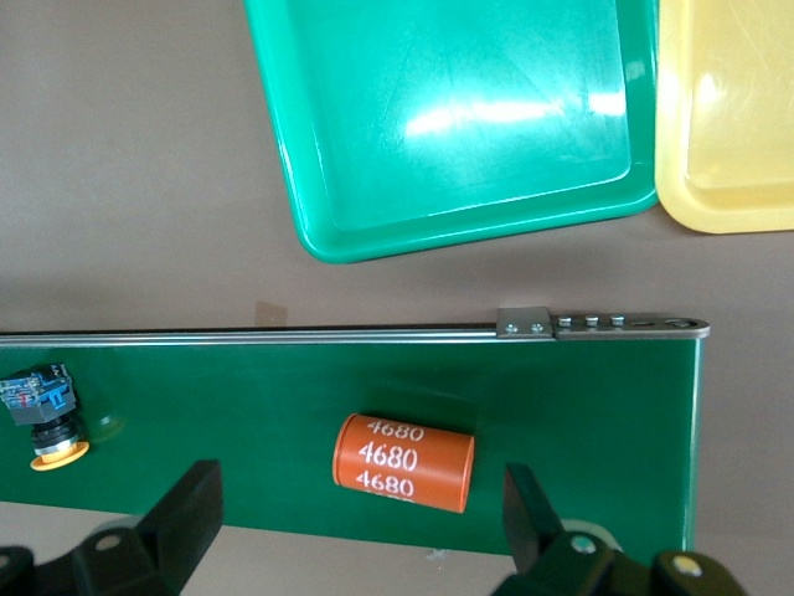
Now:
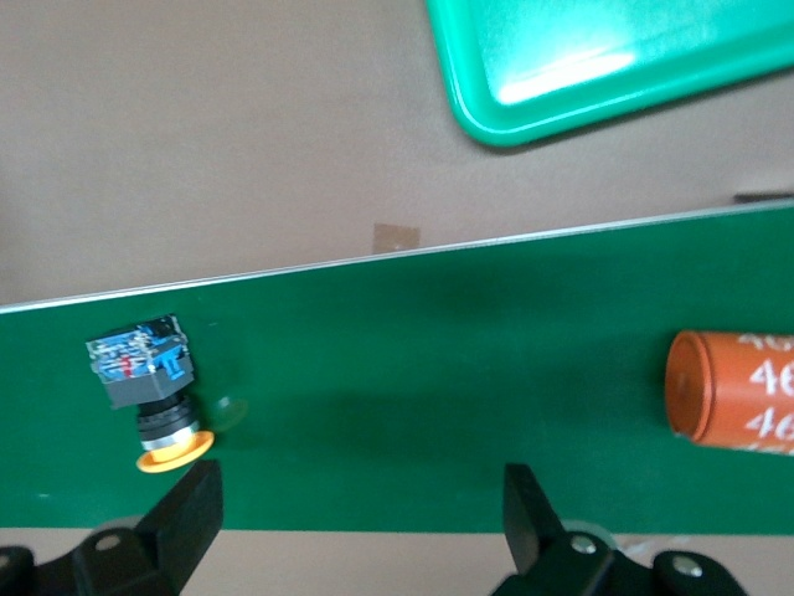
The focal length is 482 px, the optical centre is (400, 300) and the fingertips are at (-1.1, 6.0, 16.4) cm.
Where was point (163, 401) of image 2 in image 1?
[49, 423]
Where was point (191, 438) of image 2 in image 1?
[70, 447]
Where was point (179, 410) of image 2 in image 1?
[60, 429]
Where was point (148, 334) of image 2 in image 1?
[39, 378]
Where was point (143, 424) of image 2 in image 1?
[34, 437]
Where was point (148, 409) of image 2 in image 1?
[39, 427]
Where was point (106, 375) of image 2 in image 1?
[10, 404]
